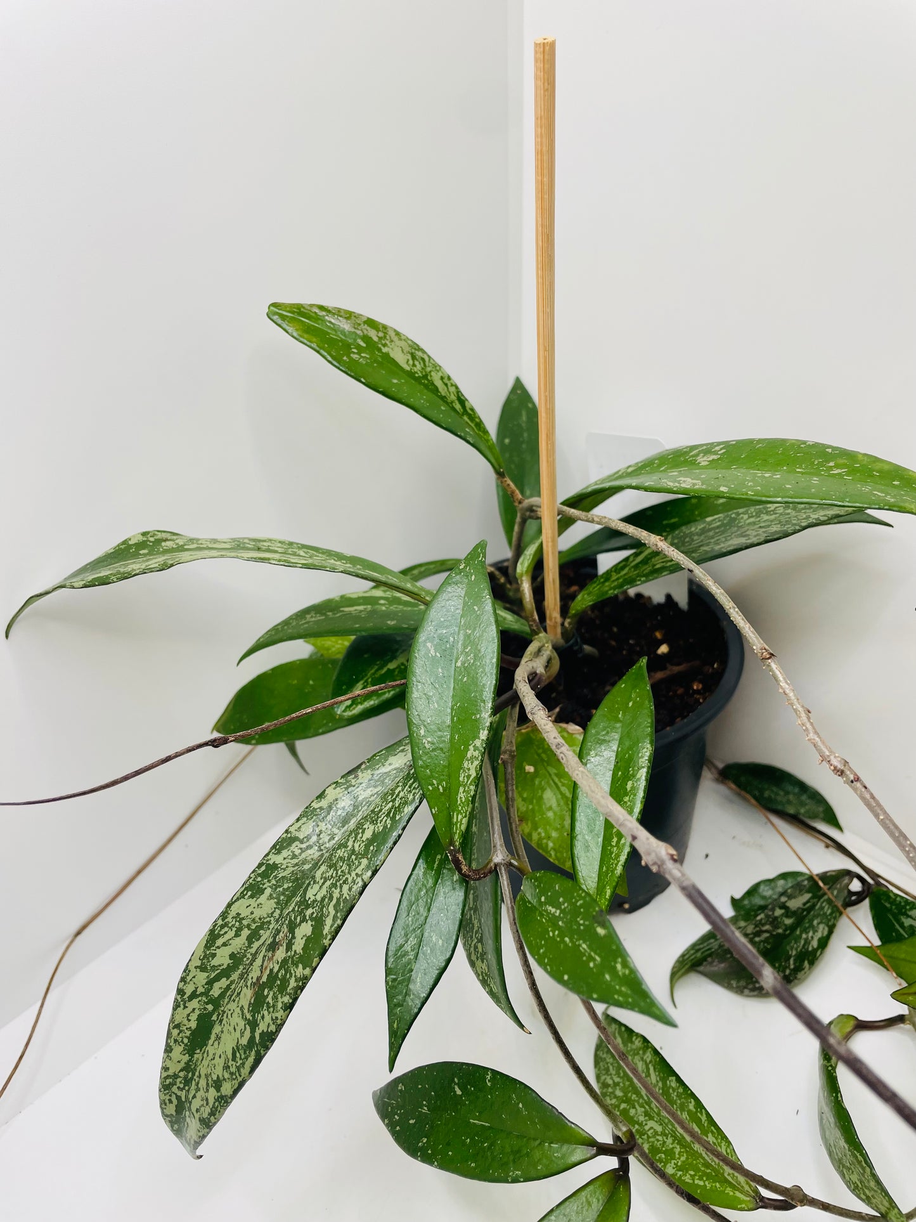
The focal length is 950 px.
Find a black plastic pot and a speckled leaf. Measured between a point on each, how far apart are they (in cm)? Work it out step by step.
Black plastic pot: at (674, 772), depth ≈ 42.2 cm
Speckled leaf: at (276, 940), depth ≈ 31.0 cm
Gap across the image ≈ 15.9 cm
Depth gap = 42.2 - 31.0 = 11.2 cm
Straight-line distance = sqrt(gap across the image^2 + depth gap^2) = sqrt(15.9^2 + 11.2^2) = 19.4 cm
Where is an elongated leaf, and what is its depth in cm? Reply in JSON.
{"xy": [219, 549], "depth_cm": 35.1}
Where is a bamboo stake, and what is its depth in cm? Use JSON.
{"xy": [545, 307], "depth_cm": 34.1}
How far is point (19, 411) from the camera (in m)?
0.369
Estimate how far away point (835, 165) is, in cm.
37.8
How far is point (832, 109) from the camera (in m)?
0.373
